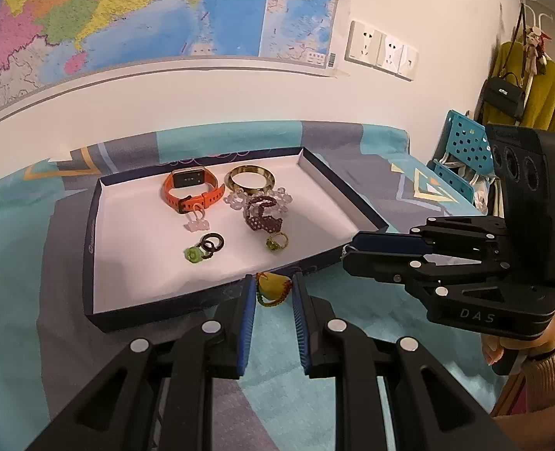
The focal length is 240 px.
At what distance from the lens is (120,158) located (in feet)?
0.936

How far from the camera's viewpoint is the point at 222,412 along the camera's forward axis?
122 millimetres

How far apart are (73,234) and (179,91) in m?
0.244

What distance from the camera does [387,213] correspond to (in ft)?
1.038

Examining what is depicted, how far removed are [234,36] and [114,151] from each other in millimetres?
245

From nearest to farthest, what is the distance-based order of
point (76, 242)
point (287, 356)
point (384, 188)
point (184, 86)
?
point (287, 356) < point (76, 242) < point (184, 86) < point (384, 188)

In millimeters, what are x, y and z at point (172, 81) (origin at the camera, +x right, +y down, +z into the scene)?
(-150, -207, 272)

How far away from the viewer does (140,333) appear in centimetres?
15.0

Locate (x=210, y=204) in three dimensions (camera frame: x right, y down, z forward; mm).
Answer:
(-76, -24, 263)

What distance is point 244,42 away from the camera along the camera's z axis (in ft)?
0.913

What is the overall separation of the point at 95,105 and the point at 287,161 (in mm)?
309

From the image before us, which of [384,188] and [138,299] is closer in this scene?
[138,299]

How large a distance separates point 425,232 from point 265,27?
35.5cm

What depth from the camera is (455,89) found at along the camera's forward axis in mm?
574

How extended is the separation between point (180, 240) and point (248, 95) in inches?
10.32

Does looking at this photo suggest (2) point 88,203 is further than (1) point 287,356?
Yes

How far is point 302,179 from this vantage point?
342 mm

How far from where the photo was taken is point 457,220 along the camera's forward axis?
158 mm

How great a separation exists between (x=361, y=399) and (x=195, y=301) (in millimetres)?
145

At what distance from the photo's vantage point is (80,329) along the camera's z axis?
133 mm

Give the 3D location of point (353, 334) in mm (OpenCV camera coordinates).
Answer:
(27, 38, 74)

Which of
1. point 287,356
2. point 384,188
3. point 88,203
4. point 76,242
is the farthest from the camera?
point 384,188

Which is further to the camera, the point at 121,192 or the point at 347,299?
the point at 121,192
